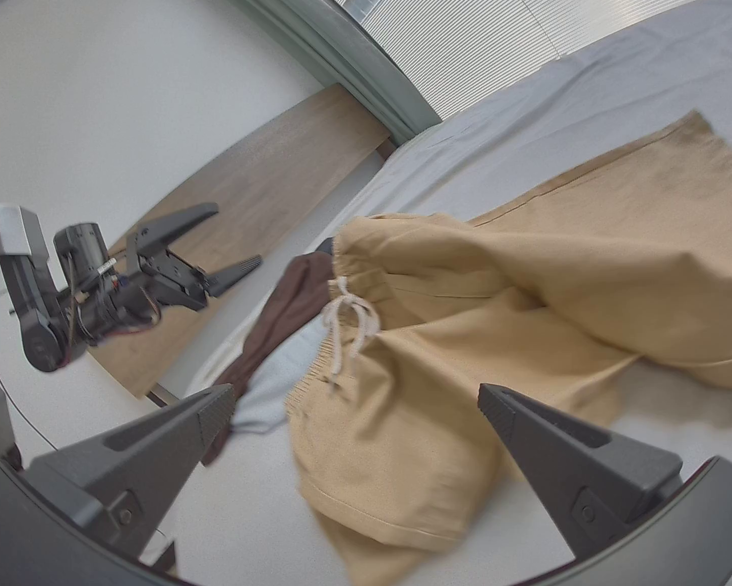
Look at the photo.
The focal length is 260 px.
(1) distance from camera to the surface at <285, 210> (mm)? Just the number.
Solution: 899
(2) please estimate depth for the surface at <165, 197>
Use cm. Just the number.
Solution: 68.2
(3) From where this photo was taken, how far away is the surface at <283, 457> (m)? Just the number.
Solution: 0.252
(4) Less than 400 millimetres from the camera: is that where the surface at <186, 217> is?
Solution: Yes
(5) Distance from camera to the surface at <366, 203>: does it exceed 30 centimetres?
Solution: Yes
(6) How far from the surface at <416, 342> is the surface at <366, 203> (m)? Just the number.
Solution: 0.680
